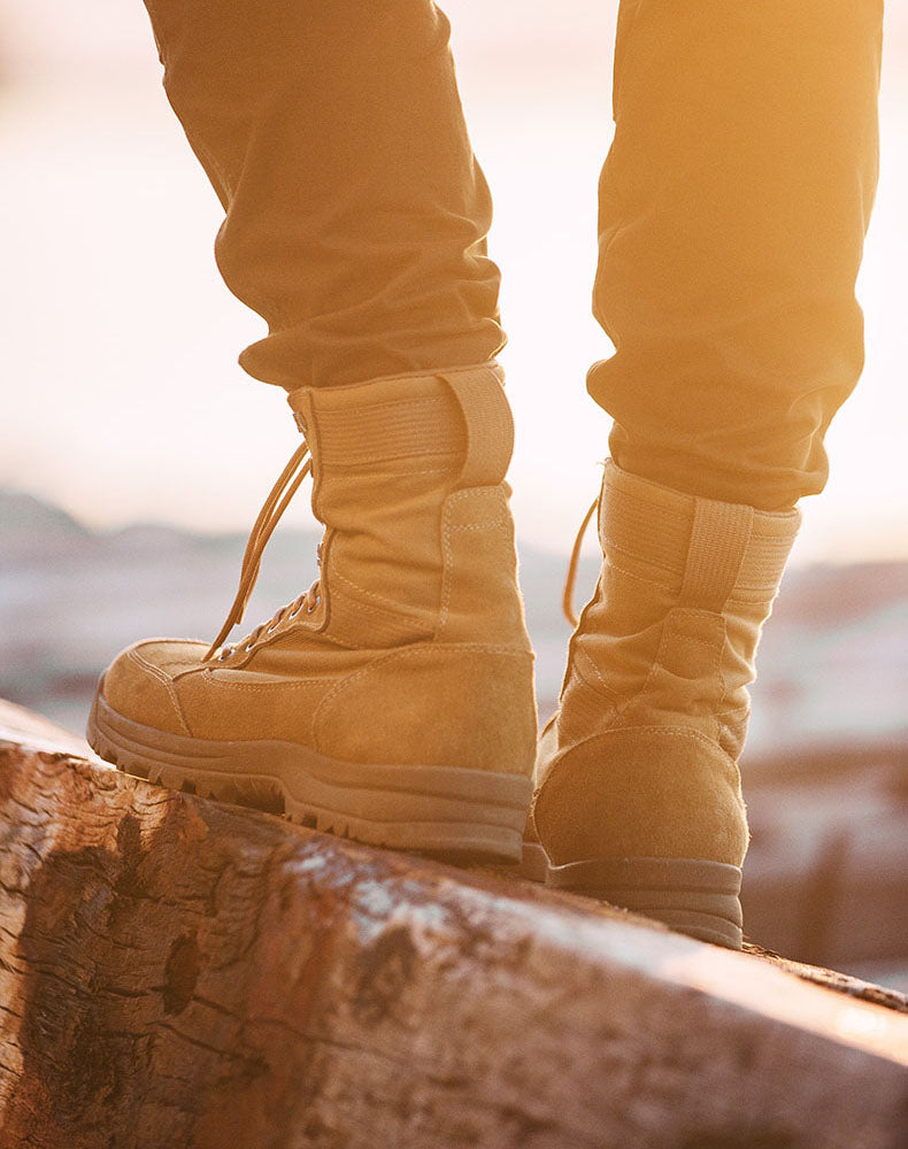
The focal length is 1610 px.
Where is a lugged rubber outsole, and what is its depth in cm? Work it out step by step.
Location: (331, 789)
Edge pixels: (86, 734), (521, 827)
Apparent size = sqrt((521 - 86)^2 + (827 - 734)^2) = 445 px
True size ≈ 20.6 cm
Distance from the camera = focal length * true size / apparent size = 1610 * 20.6 / 445 = 74.5 cm
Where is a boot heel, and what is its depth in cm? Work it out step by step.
Location: (664, 893)
Edge pixels: (549, 868), (740, 909)
Apparent size = sqrt((740 - 549)^2 + (909 - 868)^2) = 195 px
True size ≈ 9.3 cm
Distance from the camera = focal length * true size / apparent size = 1610 * 9.3 / 195 = 76.8 cm
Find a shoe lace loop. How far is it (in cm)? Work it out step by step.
Location: (255, 557)
Edge pixels: (225, 658), (304, 440)
Apparent size = sqrt((304 - 225)^2 + (658 - 440)^2) = 232 px
True size ≈ 12.4 cm
Distance from the camera = focal length * true size / apparent size = 1610 * 12.4 / 232 = 86.1 cm
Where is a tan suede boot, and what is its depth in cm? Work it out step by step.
Location: (364, 640)
Edge pixels: (285, 812), (489, 364)
Apparent size = sqrt((489 - 285)^2 + (812 - 364)^2) = 492 px
True size ≈ 23.4 cm
Distance from the camera = focal length * true size / apparent size = 1610 * 23.4 / 492 = 76.6 cm
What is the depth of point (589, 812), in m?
0.788
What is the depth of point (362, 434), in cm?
76.1
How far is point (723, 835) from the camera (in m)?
0.779
